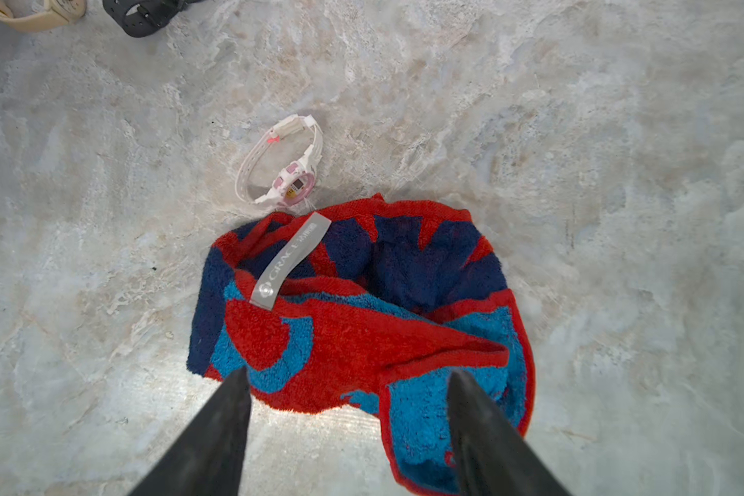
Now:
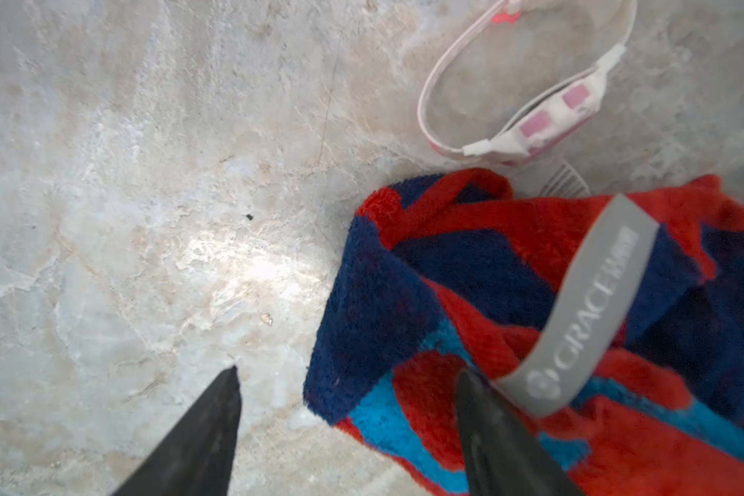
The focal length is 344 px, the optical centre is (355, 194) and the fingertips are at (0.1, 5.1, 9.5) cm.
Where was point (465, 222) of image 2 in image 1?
[271, 241]
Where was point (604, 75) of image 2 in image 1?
[306, 158]
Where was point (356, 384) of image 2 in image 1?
[210, 338]
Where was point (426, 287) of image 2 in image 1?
[234, 265]
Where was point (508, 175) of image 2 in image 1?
[292, 212]
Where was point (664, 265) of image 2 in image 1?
[353, 236]
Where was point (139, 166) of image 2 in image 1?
[83, 252]
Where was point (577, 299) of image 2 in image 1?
[282, 253]
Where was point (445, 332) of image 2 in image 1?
[230, 285]
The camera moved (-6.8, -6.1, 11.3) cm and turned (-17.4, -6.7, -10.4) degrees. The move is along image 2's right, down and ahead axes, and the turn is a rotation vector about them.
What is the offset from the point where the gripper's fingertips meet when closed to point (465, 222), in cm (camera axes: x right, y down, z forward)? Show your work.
Same point in image 1: (271, 241)
Lens distortion: small
Corrected for the turn = (271, 241) rotated by (17.4, 6.7, 10.4) degrees = (315, 124)
Shift in x = 315 - 465 = -150 px
Pixels from centre = 315 - 355 = -40 px
Depth = (focal length · move right - pixels from centre · move ahead) / shift = (344 · (-6.8) - (-40) · 11.3) / (-150) = (-2339.2 - (-452)) / (-150) = -1887.2 / (-150) = 12.6 cm
Right of the camera = (x - centre x) · depth / focal length = (465 - 355) · 12.6 / 344 = 4.0 cm
Down from the camera = (y - centre y) · depth / focal length = (222 - 194) · 12.6 / 344 = 1.0 cm
From the fingertips = (right, down, depth) - fingertips = (4.0, 1.0, 12.6) - (0.1, 5.1, 9.5) = (3.9, -4.1, 3.1) cm
Would the fingertips close on that exact spot? no
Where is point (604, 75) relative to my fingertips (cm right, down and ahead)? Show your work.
Same point in image 1: (306, 158)
Lens distortion: small
Corrected for the turn = (306, 158) rotated by (17.4, 6.7, 10.4) degrees = (362, 41)
Shift in x = 362 - 604 = -242 px
Pixels from centre = 362 - 355 = 7 px
Depth = (focal length · move right - pixels from centre · move ahead) / shift = (344 · (-6.8) - 7 · 11.3) / (-242) = (-2339.2 - 79.1) / (-242) = -2418.3 / (-242) = 10.0 cm
Right of the camera ≈ 7.3 cm
Down from the camera ≈ -3.2 cm
From the fingertips = (right, down, depth) - fingertips = (7.3, -3.2, 10.0) - (0.1, 5.1, 9.5) = (7.2, -8.3, 0.5) cm
Would the fingertips close on that exact spot? no
